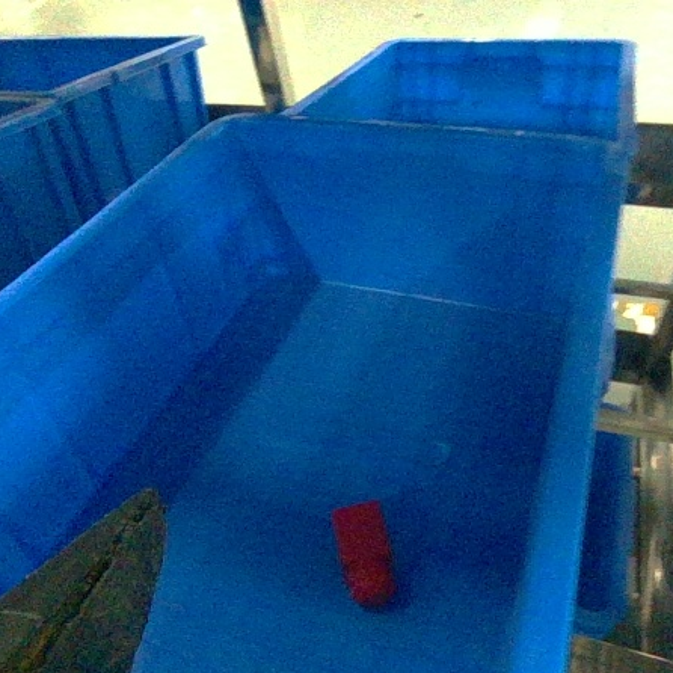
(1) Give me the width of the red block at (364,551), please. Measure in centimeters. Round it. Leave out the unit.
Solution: 3
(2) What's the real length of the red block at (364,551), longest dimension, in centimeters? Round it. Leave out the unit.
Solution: 6
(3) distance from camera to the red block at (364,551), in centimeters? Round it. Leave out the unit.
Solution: 36
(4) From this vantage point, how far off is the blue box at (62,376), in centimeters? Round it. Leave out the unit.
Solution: 38
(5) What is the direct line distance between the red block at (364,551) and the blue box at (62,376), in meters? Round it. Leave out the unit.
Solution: 0.22
